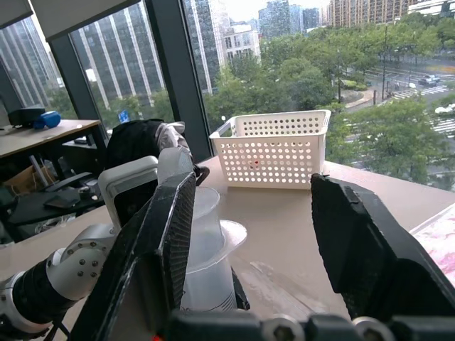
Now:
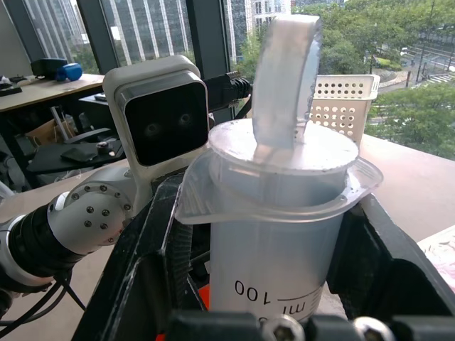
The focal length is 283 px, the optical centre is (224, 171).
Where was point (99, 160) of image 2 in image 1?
[82, 206]
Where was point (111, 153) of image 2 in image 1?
[94, 197]
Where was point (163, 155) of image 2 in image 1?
hidden
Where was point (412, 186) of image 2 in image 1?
hidden
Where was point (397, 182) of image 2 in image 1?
hidden
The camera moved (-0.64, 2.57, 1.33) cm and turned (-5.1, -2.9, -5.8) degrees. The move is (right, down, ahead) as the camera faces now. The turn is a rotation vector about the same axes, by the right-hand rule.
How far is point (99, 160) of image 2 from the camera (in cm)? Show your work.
Same point in image 1: (82, 206)
Lens distortion: small
With the camera's turn undone = (82, 206) rotated by (5.1, 2.9, 5.8) degrees = (99, 167)
Disparity in y = 167 - 160 = 7 px, too small to triangulate
Depth by eye ≈ 107.1 cm
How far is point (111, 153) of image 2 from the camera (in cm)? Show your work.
Same point in image 1: (94, 197)
Lens distortion: small
With the camera's turn undone = (94, 197) rotated by (5.1, 2.9, 5.8) degrees = (111, 159)
Disparity in y = 159 - 153 = 6 px, too small to triangulate
Depth by eye ≈ 110.6 cm
